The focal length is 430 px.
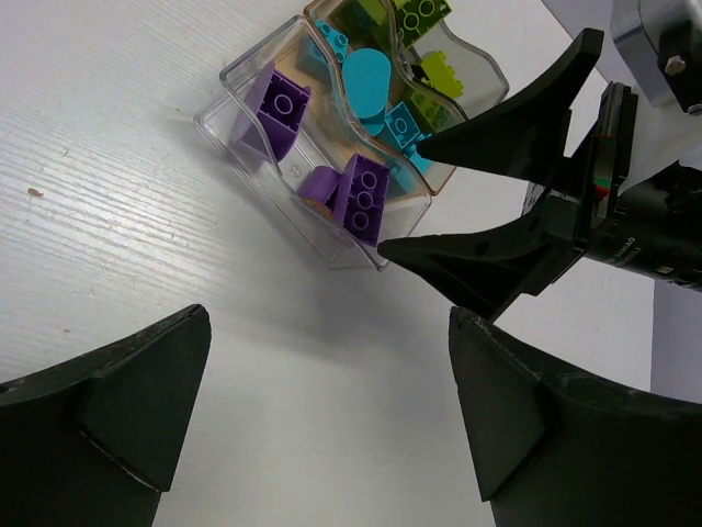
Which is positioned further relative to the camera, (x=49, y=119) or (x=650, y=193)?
(x=49, y=119)

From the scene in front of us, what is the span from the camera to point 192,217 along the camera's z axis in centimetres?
28.9

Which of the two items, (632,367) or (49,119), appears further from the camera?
(632,367)

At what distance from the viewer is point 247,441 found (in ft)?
0.98

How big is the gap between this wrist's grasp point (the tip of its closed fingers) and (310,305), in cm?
18.9

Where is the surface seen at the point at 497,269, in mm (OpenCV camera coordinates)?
(79, 1, 218)

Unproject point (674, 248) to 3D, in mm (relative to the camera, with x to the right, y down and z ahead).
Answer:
(154, -9, 197)

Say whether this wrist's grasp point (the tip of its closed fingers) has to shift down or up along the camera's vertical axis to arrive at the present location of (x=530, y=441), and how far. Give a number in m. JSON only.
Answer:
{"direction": "down", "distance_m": 0.017}

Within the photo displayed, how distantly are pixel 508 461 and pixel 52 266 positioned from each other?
252 millimetres

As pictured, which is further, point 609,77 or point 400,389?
point 609,77

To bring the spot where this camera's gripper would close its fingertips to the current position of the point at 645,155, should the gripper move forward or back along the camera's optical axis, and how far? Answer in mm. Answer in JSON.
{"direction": "forward", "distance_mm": 20}

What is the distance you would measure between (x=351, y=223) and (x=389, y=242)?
60mm

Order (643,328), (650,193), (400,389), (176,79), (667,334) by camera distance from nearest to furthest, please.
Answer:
1. (650,193)
2. (176,79)
3. (400,389)
4. (643,328)
5. (667,334)

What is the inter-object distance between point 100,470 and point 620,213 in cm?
19.9

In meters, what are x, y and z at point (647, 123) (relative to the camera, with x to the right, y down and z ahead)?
(0.125, -0.059, 0.175)

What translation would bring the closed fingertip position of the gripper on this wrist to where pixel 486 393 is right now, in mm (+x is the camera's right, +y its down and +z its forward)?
(42, 15, -41)

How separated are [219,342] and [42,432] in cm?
23.0

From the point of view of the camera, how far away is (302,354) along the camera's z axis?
0.33m

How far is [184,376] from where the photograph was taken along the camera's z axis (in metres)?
0.13

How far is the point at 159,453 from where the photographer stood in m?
0.11

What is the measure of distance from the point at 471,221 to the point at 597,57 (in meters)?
0.26

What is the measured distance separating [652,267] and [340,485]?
0.27m

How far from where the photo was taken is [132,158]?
0.27 meters

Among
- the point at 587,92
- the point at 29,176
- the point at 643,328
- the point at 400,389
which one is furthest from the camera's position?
the point at 643,328

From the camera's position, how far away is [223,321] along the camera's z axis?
296mm

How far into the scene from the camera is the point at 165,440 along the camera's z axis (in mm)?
113

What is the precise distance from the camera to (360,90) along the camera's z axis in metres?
0.33
